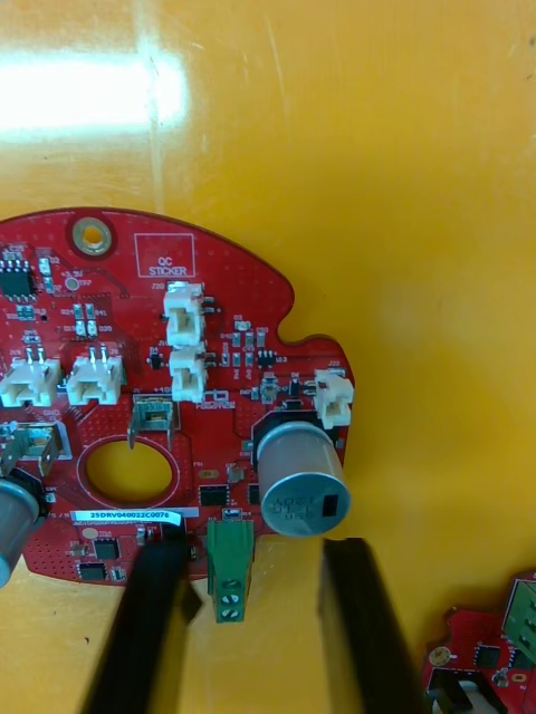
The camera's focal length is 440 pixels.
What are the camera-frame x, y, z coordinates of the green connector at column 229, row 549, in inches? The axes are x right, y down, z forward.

[-0.2, 1.8, 3.8]

